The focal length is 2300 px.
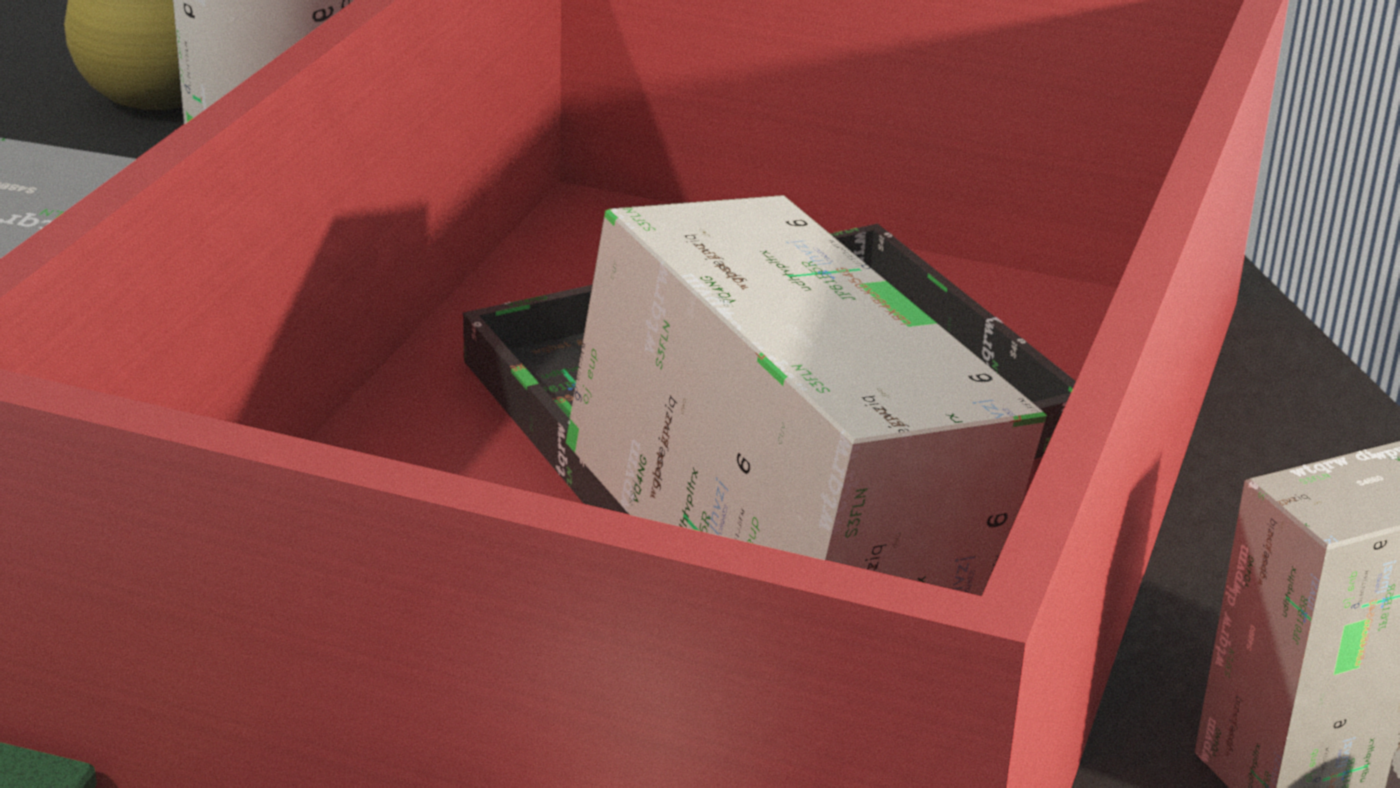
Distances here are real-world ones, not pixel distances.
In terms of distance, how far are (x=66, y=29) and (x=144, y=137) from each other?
0.051m

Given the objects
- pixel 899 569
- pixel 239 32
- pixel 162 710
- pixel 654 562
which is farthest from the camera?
pixel 239 32

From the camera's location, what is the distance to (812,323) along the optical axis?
1.927 feet

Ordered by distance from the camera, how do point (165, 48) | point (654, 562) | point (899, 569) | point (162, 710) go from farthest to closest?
point (165, 48), point (899, 569), point (162, 710), point (654, 562)

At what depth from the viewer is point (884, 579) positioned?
44.5 centimetres

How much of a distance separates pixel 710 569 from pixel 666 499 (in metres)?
0.170

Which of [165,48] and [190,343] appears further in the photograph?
[165,48]

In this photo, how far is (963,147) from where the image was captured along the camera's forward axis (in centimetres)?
79.4

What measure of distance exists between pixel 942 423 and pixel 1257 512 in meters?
0.077

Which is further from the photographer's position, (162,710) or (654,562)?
(162,710)

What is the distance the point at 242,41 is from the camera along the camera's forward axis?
0.737 meters

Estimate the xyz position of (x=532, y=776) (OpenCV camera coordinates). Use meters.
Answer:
(-0.036, 0.081, 0.489)

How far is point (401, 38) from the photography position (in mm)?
702

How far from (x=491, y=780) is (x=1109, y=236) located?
0.376 meters

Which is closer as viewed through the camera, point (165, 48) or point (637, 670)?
point (637, 670)

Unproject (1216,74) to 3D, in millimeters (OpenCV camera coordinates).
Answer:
(149, -92, 665)

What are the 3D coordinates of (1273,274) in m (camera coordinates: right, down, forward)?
(0.367, -0.076, 1.474)

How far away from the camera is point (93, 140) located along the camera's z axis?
2.892 ft

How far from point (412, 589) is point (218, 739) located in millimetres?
75

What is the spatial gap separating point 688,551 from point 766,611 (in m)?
0.019

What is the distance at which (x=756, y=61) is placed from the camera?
2.641 feet

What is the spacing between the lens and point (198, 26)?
0.741 meters

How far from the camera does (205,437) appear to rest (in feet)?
1.575
